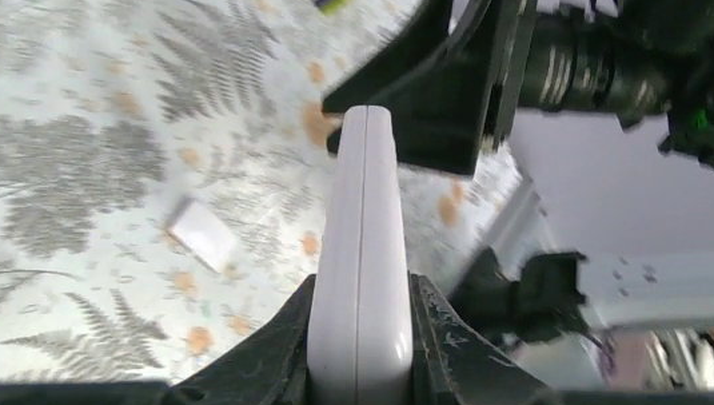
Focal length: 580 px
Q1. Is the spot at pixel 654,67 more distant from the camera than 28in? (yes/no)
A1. No.

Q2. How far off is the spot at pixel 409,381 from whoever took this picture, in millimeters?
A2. It's about 87mm away.

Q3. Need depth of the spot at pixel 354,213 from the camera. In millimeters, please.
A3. Around 121mm.

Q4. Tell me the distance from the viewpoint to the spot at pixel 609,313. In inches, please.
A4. The spot at pixel 609,313 sits about 21.4in away.

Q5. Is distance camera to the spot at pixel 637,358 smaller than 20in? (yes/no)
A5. No.

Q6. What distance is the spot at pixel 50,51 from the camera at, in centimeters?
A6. 37.5cm or so.

